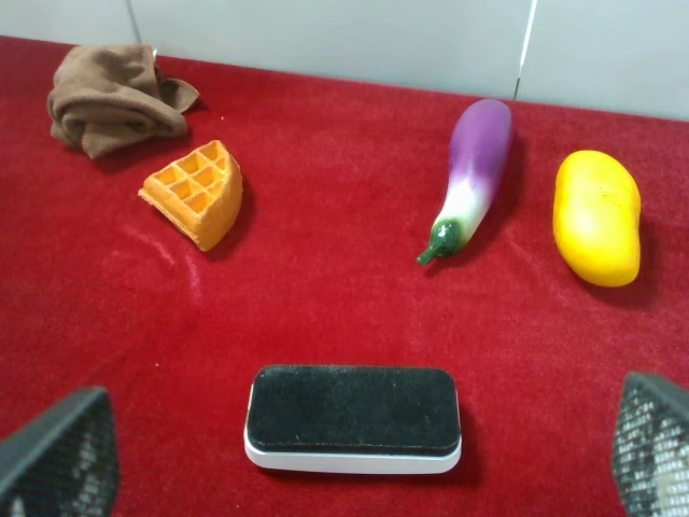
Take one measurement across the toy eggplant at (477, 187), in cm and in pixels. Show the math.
Actual span ~ 3.7 cm
Edge pixels: (449, 179), (495, 192)
Span in the image = sqrt((495 - 449)**2 + (192 - 179)**2) = 48 px
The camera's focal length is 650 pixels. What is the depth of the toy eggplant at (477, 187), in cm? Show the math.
Depth = focal length * actual span / span in the image = 650 * 3.7 / 48 = 50.1 cm
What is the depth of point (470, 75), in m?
0.69
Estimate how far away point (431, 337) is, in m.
0.46
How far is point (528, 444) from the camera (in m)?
0.41
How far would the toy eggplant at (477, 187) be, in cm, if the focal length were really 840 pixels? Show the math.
Depth = focal length * actual span / span in the image = 840 * 3.7 / 48 = 64.8 cm
